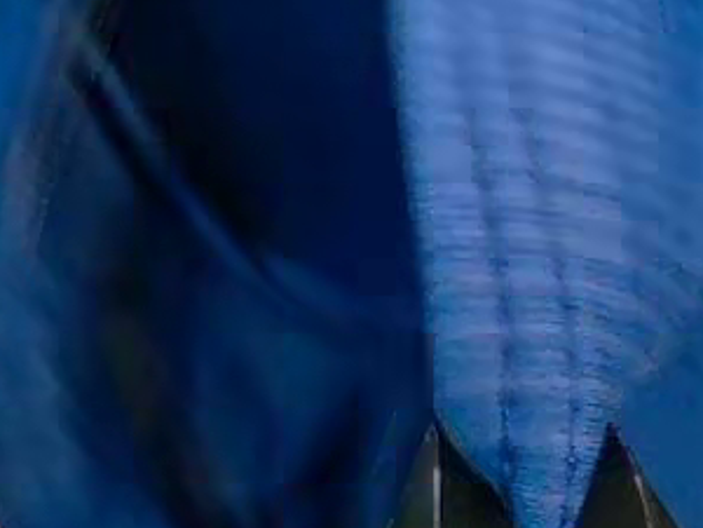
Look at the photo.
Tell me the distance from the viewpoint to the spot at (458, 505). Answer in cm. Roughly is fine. Roughly 8 centimeters from the viewpoint.
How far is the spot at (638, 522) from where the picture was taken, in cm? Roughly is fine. The spot at (638, 522) sits about 7 centimeters away.
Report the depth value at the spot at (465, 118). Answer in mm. The spot at (465, 118) sits about 89 millimeters away.
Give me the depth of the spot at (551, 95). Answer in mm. It's 92 millimeters away.
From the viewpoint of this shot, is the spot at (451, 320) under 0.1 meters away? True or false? true
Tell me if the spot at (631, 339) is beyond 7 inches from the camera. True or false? false
